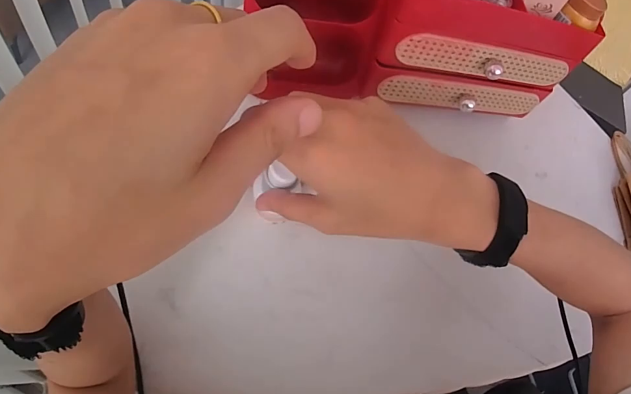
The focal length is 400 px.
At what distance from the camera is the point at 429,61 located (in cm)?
34.2

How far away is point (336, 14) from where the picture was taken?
14.86 inches

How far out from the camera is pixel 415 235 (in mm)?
229

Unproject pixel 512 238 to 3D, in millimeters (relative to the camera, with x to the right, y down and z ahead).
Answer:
(124, 30, 234)

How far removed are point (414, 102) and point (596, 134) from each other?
12.67 inches

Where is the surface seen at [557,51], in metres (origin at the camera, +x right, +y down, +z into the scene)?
(0.235, -0.134, 0.318)

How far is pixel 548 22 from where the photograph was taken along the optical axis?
287mm

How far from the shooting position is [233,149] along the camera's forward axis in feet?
0.415

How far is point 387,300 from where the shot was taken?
0.359 meters

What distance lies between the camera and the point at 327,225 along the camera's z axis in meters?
0.251

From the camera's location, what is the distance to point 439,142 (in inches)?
16.75

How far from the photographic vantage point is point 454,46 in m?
0.322

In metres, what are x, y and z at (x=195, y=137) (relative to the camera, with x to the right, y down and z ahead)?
(-0.031, -0.015, 0.100)
